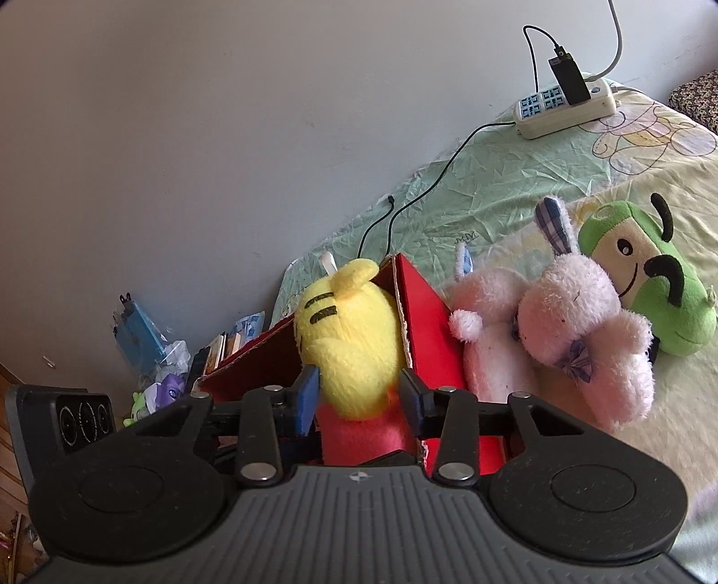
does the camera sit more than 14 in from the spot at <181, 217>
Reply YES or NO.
YES
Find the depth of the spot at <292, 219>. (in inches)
It's roughly 26.4 in from the lens.
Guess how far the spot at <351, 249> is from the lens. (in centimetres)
Estimated at 58.8 cm.
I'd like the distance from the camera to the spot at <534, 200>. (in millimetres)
It's 347 mm away.
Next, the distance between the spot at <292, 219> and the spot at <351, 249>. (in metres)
That's roughly 0.167 m.
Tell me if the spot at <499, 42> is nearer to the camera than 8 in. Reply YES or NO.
NO
